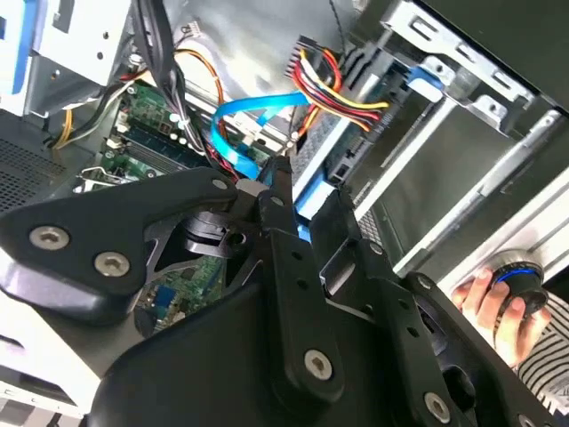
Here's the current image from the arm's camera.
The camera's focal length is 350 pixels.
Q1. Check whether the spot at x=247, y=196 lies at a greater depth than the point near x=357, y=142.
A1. no

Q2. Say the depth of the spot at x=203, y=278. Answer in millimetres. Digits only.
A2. 435

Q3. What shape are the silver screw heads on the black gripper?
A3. round

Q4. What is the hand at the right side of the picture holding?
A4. a dark round knob-like object

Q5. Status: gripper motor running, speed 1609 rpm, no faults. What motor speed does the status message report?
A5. 1609 rpm

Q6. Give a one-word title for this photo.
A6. Disassembly

